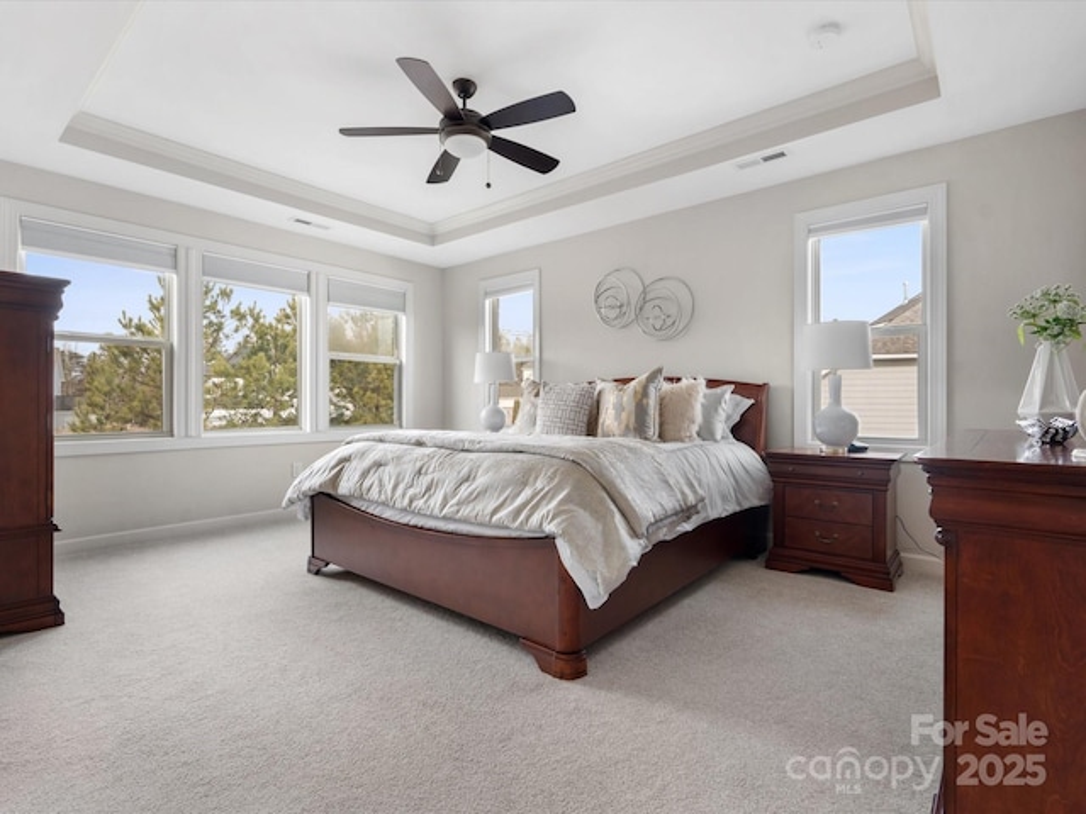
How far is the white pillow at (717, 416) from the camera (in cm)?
365.4
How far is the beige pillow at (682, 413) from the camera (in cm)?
352.7
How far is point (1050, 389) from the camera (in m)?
1.727
